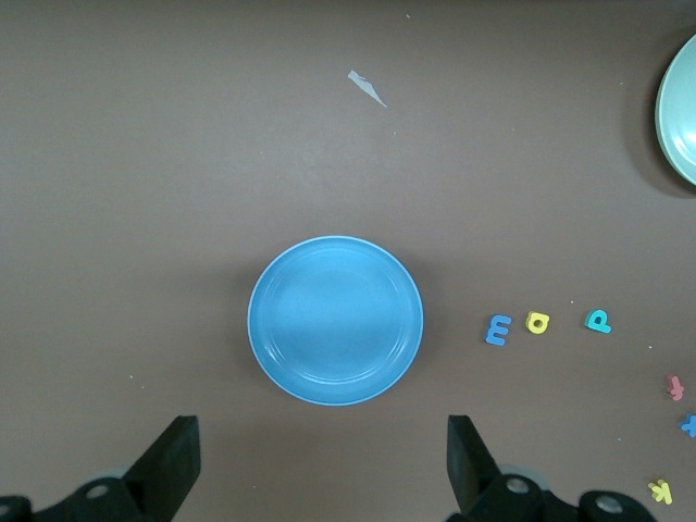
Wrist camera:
Question: Estimate the distance between the camera and the blue plate seen at (334,320).
Answer: 49.4 cm.

Question: Looking at the picture, what's the actual width of the blue plate seen at (334,320)?
Answer: 19.7 cm.

